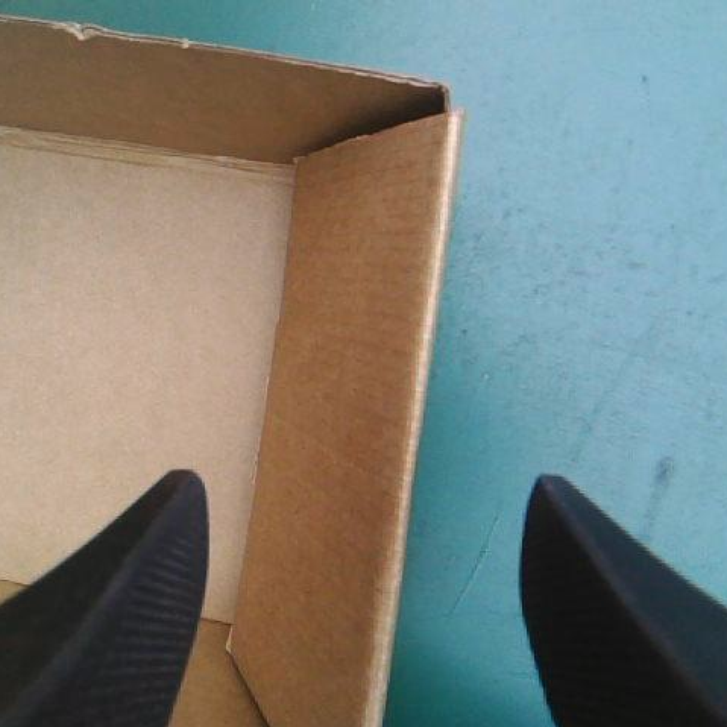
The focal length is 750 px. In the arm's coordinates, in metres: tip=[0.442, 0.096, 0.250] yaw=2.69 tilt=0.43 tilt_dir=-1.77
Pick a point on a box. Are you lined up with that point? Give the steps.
Box: pixel (157, 251)
Going straight down, the gripper lands at: (386, 480)
Offset right in the image ≈ -0.096 m
Offset up in the image ≈ 0.069 m
Image right, in the arm's axes = (cos(yaw), sin(yaw)) = (cos(2.69), sin(2.69)) = (-0.900, 0.436)
Image up, in the arm's axes = (-sin(yaw), cos(yaw)) = (-0.436, -0.900)
Move = offset right × image right + offset up × image up = -0.096 × (-0.900, 0.436) + 0.069 × (-0.436, -0.900) = (0.056, -0.104) m
New position = tip + move = (0.442, 0.096) + (0.056, -0.104) = (0.498, -0.008) m
Distance to move = √(0.056² + (-0.104)²) = 0.118 m
Lined up (within 0.02 m)? 0.118 ≥ 0.02, so no
